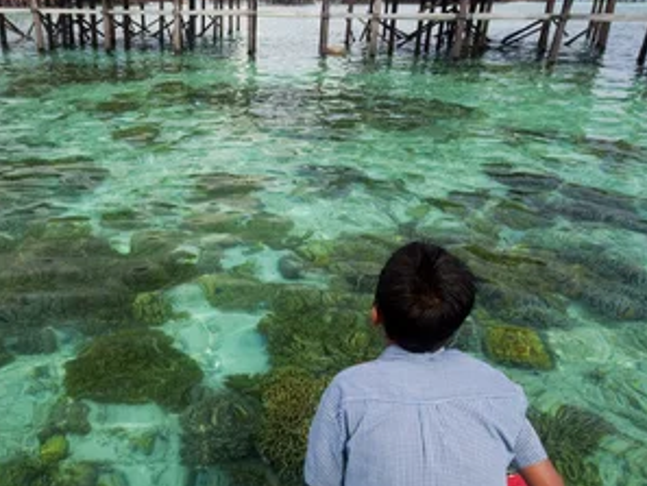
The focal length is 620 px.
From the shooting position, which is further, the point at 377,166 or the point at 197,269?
the point at 377,166

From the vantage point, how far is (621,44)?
3873 cm

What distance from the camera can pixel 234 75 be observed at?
66.7ft

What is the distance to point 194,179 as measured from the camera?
9.24 metres

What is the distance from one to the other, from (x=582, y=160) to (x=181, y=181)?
6734mm

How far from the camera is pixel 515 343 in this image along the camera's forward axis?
18.1 feet

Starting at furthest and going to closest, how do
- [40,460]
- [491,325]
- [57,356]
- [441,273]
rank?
1. [491,325]
2. [57,356]
3. [40,460]
4. [441,273]

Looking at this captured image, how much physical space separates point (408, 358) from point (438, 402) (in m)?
0.16

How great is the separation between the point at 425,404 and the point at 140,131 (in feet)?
36.9

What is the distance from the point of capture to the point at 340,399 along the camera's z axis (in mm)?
1953

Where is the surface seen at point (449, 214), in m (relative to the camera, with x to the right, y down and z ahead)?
(1.56, -0.37, 8.44)

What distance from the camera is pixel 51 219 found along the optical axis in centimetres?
725

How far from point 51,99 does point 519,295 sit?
12.8 m

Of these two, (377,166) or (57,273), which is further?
(377,166)

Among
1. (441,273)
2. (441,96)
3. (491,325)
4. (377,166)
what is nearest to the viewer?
(441,273)

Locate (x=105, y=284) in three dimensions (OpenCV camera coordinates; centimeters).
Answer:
(-217, 41, 585)

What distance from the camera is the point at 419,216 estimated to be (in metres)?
8.30

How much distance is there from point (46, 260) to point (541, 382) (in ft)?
15.5

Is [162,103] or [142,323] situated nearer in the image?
[142,323]

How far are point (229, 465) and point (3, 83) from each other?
653 inches

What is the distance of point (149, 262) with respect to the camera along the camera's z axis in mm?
6408

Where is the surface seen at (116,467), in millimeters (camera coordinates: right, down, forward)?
(-1325, 1437, 3781)

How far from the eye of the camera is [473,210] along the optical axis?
8.65 m
